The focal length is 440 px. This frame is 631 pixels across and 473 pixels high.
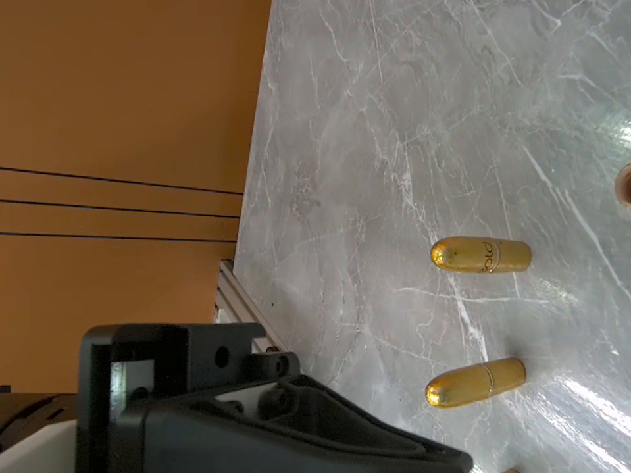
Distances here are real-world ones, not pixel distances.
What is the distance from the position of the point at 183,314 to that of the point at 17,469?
0.644m

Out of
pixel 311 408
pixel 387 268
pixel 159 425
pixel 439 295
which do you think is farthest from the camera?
pixel 387 268

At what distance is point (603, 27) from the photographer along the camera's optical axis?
0.216m

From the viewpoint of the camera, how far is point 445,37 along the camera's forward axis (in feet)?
1.054

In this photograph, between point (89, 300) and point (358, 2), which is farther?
point (89, 300)

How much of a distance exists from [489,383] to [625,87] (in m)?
0.163

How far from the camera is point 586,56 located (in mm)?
223

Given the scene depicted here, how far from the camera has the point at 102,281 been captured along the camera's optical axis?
2.220 feet

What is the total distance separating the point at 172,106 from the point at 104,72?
0.076 meters

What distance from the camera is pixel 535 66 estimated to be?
0.826ft

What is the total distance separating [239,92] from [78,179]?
0.220m

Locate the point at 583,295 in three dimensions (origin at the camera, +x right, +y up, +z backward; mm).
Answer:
(147, -30, -216)

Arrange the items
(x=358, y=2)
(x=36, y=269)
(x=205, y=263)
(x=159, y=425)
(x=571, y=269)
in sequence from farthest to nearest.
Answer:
(x=205, y=263)
(x=36, y=269)
(x=358, y=2)
(x=571, y=269)
(x=159, y=425)

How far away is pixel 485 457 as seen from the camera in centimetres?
27.0

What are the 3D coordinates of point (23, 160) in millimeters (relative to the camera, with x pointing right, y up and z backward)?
(-316, 76, -597)

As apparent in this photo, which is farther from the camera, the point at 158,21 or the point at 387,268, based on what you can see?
the point at 158,21

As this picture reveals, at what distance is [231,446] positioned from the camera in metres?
0.115

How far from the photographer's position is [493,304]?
0.270m

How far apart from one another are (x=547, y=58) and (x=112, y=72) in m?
0.512

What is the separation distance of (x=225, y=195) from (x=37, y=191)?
21.2cm

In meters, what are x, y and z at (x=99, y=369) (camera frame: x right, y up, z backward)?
(-0.058, -0.035, -0.138)

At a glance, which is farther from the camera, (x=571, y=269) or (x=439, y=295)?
(x=439, y=295)

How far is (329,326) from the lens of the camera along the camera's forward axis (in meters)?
0.453
